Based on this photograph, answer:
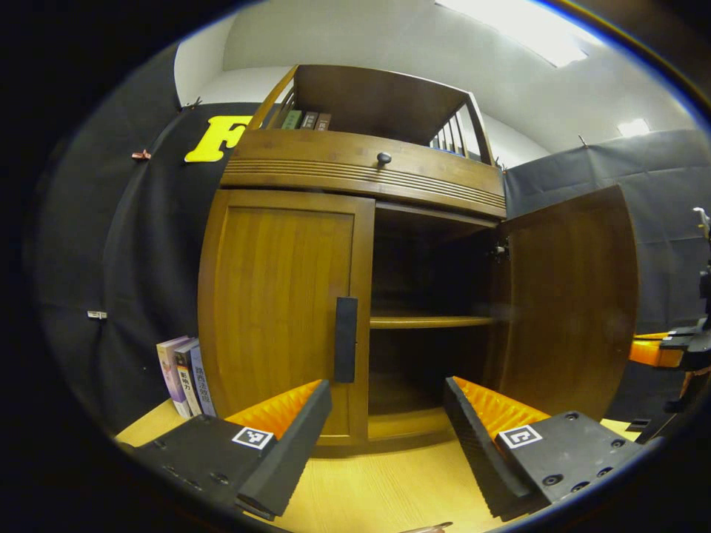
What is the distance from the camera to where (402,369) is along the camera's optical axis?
784 millimetres

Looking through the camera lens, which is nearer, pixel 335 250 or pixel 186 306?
pixel 335 250

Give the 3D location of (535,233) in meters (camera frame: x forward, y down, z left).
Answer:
(0.346, -0.073, -0.332)

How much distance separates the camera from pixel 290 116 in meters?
0.632

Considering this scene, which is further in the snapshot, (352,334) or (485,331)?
(485,331)

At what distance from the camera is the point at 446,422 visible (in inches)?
17.01

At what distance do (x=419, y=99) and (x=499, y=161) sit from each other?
99.9 cm

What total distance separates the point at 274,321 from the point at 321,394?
0.247 metres

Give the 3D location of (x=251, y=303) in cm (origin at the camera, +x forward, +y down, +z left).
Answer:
(35.0, 6.6, 16.8)

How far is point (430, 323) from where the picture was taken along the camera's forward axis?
0.426 meters

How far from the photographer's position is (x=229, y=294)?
13.51 inches

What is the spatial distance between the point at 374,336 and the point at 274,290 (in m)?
0.520

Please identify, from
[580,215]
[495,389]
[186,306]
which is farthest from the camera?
[186,306]

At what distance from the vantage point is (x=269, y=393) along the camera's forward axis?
0.339 meters

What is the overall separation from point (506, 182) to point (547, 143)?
167.0 centimetres

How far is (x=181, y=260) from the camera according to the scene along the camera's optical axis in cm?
70.2

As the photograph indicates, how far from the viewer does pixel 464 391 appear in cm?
11.4
